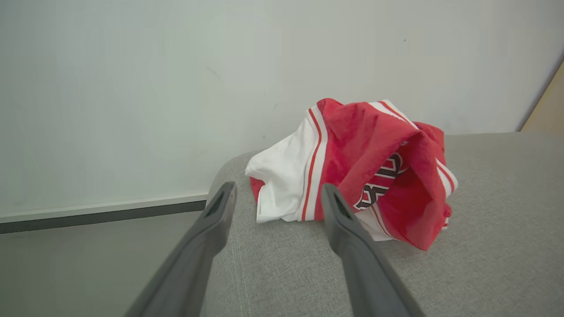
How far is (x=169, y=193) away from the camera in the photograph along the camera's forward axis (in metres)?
0.658

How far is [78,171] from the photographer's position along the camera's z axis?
0.542 metres

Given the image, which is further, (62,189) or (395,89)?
(395,89)

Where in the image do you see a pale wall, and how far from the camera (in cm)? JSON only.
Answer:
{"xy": [176, 87], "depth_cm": 50.8}

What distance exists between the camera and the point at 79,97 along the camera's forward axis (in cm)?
45.8

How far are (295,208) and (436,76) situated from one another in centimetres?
77.7

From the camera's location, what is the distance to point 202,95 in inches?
21.06

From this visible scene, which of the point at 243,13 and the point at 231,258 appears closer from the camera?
the point at 231,258

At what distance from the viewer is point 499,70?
76.0 cm

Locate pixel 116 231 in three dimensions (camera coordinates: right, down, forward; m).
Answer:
(-0.486, 0.163, 0.618)

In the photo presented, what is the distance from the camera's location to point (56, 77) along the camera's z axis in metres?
0.426

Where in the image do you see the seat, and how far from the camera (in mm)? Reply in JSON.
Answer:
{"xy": [484, 246], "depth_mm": 210}

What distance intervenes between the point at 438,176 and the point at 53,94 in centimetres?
69.3

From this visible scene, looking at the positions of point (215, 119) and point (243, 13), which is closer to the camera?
point (243, 13)

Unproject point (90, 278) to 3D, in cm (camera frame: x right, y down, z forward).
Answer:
(-46.0, 24.8, 49.7)

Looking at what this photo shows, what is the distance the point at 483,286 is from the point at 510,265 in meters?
0.047

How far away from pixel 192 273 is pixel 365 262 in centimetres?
5.3

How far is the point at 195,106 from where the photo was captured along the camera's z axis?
544 millimetres

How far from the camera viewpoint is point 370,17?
1.778ft
